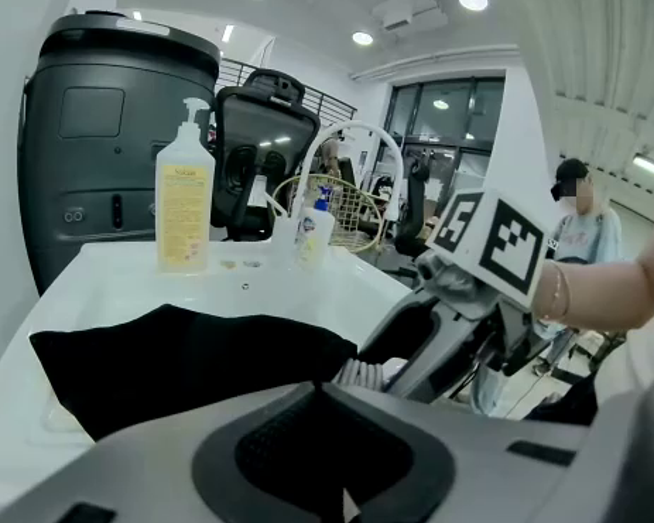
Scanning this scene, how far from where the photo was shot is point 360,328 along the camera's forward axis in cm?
53.3

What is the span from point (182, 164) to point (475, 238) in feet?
1.267

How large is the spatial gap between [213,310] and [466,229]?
0.443 meters

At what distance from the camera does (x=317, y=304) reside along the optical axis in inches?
22.38

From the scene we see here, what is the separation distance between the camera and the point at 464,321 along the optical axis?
0.137 m

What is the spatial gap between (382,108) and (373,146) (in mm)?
1568

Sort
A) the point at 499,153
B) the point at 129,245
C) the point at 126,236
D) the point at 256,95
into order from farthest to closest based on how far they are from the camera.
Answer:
the point at 499,153
the point at 256,95
the point at 126,236
the point at 129,245

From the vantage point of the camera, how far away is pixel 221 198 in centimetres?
98.0

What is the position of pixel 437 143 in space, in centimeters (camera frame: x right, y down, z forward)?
(265.8, -286.8, 457.3)

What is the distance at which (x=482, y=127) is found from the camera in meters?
3.668

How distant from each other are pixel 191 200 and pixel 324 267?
1.187 ft

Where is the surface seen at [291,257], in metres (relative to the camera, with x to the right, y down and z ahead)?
(-0.084, -0.009, 0.504)

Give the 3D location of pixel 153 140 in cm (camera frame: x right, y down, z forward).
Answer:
(-43.9, -32.2, 41.7)

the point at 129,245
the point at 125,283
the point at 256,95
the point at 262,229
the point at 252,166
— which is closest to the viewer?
the point at 125,283

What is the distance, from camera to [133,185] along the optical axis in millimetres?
419

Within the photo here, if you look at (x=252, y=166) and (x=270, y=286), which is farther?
(x=252, y=166)

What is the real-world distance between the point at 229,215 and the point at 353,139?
5.292m

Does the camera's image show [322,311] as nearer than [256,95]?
Yes

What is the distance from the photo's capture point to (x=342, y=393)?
0.090 m

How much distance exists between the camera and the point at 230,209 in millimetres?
1010

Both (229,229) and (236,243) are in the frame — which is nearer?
(236,243)

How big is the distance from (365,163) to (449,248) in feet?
19.663

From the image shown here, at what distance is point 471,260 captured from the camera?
126 millimetres
